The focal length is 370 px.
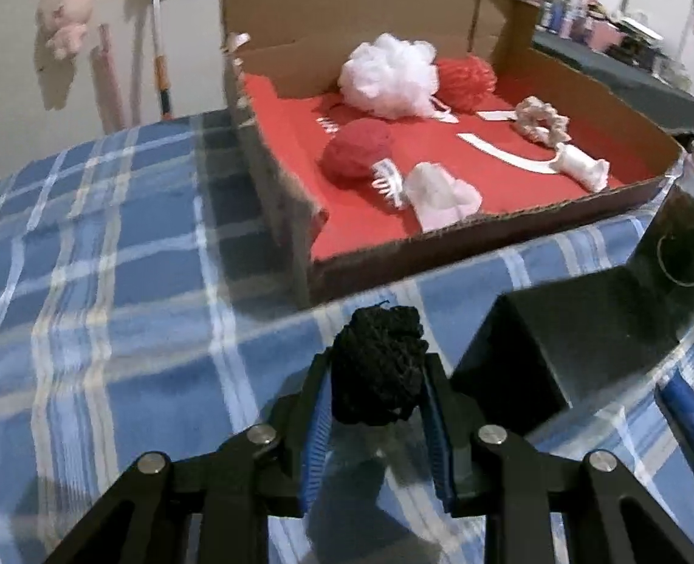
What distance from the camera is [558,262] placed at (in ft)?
0.650

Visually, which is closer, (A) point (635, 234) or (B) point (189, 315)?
(B) point (189, 315)

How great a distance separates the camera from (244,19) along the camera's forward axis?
0.877ft

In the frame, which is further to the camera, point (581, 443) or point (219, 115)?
point (219, 115)

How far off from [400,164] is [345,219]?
0.081 metres

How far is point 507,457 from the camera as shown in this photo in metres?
0.067

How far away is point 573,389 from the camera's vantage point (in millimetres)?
83

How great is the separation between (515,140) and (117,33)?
1.121 m

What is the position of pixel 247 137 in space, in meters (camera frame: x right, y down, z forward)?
(-0.054, -0.077, 0.184)

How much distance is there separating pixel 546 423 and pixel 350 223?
15.5cm

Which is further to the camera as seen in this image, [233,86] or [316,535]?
[233,86]

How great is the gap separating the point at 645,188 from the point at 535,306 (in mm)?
242

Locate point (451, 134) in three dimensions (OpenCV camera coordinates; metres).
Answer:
(0.094, -0.134, 0.311)

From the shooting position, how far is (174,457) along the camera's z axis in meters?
0.124

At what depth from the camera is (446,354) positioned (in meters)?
0.162

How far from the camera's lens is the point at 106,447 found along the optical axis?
12.2 centimetres

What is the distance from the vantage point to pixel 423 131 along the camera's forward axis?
30.8 centimetres

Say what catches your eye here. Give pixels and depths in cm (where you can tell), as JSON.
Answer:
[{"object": "red knitted ball", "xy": [357, 150], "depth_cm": 22.7}, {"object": "black knitted ball", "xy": [378, 364], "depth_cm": 10.6}, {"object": "black box", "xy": [557, 329], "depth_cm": 9.6}, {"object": "white mesh puff", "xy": [389, 74]}, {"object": "red mesh puff", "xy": [465, 76]}, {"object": "cardboard box", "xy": [308, 237], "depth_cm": 14.4}]
